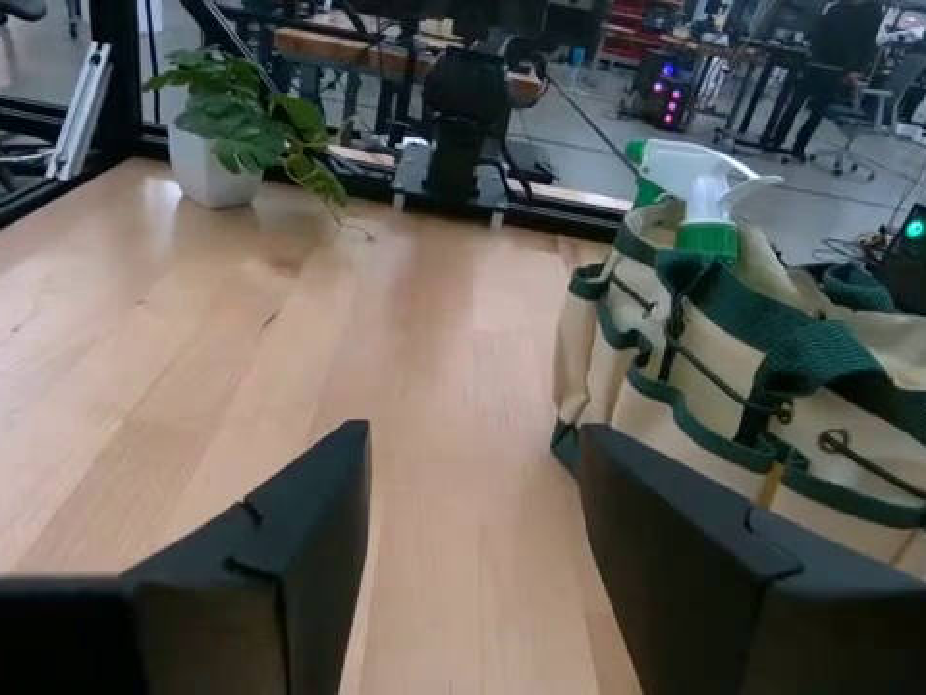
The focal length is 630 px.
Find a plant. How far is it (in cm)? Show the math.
Location: (269, 134)
Edges: (171, 67), (344, 190)
Apparent span = √((344 - 171)² + (190 - 67)²) = 212 px
Actual span ≈ 17.5 cm
Depth = focal length × actual span / apparent span = 630 × 17.5 / 212 = 52.0 cm
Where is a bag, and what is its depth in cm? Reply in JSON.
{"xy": [847, 408], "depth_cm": 20.9}
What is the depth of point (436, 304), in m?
0.49
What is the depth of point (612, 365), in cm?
30.0
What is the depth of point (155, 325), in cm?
40.1
